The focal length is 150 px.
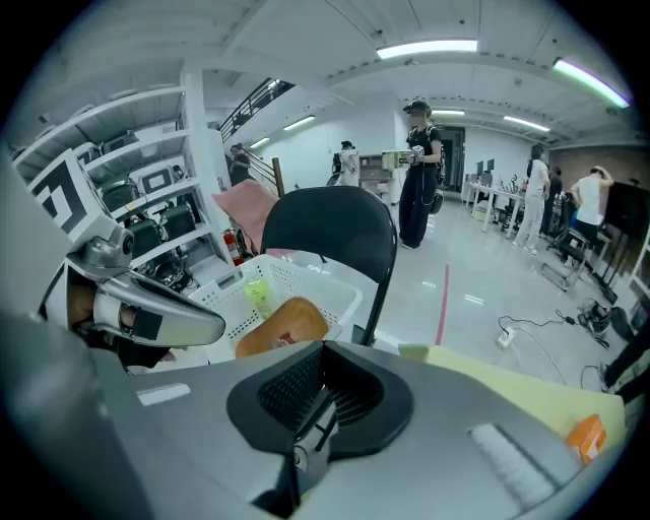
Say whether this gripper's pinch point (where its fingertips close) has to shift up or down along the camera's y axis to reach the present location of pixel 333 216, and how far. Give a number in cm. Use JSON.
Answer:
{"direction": "up", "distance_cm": 17.0}

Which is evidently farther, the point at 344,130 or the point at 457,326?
the point at 344,130

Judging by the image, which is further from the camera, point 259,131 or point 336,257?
point 259,131

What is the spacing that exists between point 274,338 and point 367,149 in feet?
14.083

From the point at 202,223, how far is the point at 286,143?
15.433ft

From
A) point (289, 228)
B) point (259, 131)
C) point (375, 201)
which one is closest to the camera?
point (375, 201)

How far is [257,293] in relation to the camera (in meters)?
0.383

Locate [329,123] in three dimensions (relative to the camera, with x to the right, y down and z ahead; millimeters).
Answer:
(105, -3857, 3304)

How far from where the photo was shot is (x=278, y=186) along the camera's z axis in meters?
3.879

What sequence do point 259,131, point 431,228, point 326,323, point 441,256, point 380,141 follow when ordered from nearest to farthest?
1. point 326,323
2. point 441,256
3. point 431,228
4. point 380,141
5. point 259,131

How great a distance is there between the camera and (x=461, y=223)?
2.230 m

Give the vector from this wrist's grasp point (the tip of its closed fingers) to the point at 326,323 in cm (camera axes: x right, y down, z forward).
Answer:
(0.9, 8.9, 25.2)

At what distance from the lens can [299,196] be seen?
1.380ft

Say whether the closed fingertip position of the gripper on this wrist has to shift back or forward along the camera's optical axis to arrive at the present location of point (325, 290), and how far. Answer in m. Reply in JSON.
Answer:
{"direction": "forward", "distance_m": 0.233}

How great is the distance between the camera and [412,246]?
1659mm

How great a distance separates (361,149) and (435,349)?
14.203 feet

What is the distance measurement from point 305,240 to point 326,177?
4.542 m

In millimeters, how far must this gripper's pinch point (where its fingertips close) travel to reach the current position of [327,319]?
290

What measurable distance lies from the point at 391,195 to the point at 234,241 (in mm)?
3506

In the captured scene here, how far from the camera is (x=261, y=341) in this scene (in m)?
0.386

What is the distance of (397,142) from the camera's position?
2854mm

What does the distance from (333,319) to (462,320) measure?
100.0cm

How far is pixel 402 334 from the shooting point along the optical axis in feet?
2.642

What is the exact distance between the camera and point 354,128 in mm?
3058

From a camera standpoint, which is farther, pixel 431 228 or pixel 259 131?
pixel 259 131

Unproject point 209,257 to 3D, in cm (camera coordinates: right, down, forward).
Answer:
(-142.7, -9.3, 162.8)

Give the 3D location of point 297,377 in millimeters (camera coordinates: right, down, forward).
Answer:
(-17, 66, 77)
